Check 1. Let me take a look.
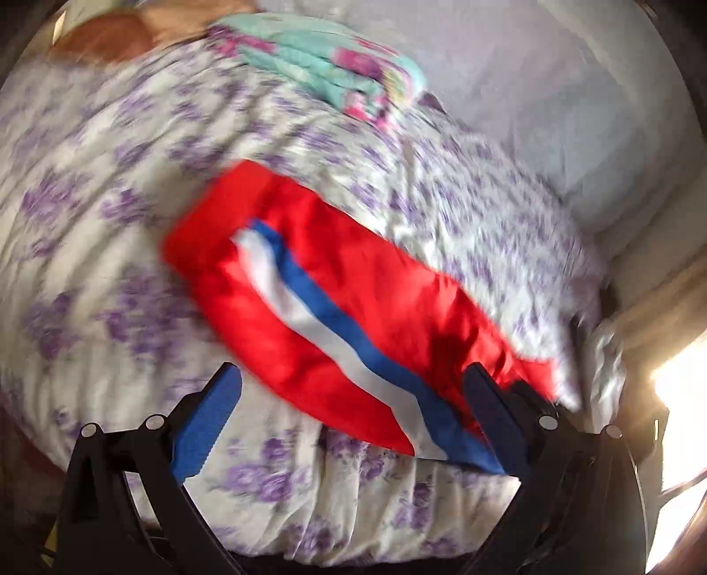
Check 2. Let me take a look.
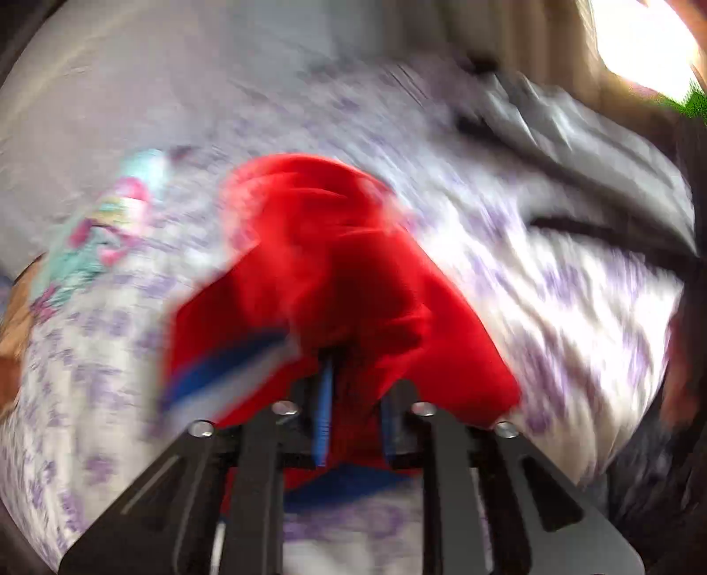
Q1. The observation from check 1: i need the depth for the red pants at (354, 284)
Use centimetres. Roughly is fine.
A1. 19

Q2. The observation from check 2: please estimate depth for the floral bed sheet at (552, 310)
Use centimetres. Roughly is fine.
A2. 15

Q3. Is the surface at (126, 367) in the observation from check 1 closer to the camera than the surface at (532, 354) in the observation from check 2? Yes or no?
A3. yes

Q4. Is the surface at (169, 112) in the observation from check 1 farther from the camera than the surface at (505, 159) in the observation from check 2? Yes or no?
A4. no

